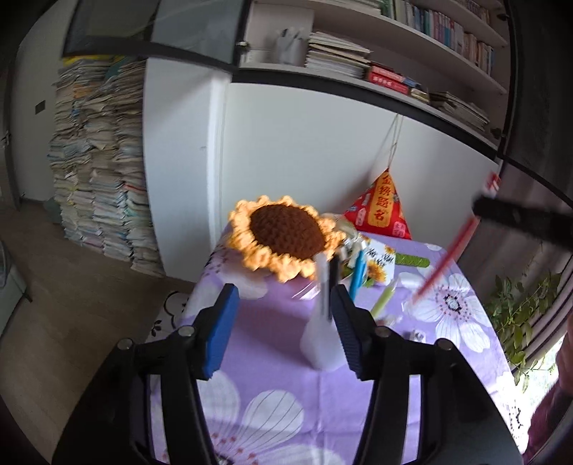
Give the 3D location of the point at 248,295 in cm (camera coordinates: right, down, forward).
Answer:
(-5.8, 9.2, 31.1)

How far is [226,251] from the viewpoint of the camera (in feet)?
1.248

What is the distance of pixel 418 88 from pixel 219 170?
0.817m

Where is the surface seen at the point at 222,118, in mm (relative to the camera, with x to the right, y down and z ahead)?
(-189, -335, 555)

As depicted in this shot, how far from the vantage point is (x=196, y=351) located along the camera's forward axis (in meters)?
0.069

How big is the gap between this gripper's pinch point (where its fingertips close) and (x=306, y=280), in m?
0.216

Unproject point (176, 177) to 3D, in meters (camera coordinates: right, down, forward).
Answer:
(-0.339, -0.172, 0.594)

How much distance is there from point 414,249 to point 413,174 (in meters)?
0.288

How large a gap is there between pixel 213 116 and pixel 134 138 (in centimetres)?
35.5

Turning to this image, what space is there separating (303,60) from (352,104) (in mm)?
206

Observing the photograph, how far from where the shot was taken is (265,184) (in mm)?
667

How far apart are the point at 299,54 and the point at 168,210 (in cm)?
65.1

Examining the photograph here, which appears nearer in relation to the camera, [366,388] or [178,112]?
[366,388]

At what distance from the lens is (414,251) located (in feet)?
1.548

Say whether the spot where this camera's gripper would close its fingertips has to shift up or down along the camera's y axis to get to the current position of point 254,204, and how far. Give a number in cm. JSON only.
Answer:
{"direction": "up", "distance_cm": 8.9}

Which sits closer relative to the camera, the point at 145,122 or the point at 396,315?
the point at 396,315

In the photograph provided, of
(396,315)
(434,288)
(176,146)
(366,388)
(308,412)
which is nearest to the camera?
(308,412)

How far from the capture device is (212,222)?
0.699m

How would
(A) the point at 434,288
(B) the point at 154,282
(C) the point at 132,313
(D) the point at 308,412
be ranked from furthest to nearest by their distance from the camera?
(B) the point at 154,282, (C) the point at 132,313, (A) the point at 434,288, (D) the point at 308,412

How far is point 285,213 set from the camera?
36.9 centimetres

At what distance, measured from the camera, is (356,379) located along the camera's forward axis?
0.714 feet

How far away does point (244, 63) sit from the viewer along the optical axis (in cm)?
48.1

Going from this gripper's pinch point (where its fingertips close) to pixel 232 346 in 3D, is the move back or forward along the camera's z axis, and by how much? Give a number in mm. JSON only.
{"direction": "forward", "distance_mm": 108}

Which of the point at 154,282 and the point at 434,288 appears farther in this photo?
the point at 154,282

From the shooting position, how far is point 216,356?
75 mm

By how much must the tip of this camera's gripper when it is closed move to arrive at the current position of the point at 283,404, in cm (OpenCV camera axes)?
(-0.4, 15.1, 5.4)

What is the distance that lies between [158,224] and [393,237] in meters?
0.756
